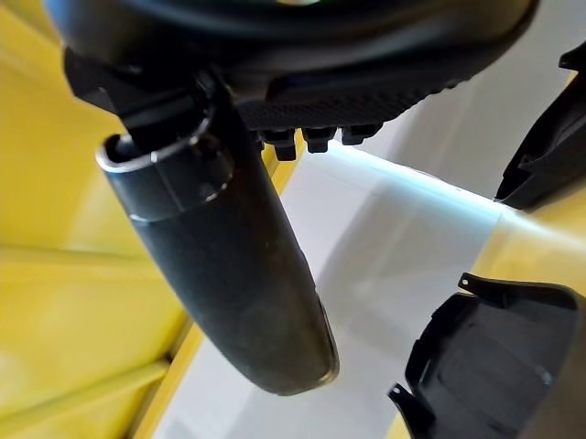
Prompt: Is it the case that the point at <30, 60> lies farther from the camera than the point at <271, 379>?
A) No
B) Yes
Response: B)

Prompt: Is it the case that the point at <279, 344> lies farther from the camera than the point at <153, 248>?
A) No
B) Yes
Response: B)

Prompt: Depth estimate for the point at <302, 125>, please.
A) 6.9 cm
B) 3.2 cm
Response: A)

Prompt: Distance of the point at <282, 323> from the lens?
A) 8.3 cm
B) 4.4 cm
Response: A)

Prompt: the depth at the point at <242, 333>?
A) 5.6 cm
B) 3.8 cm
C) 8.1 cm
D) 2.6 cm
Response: C)

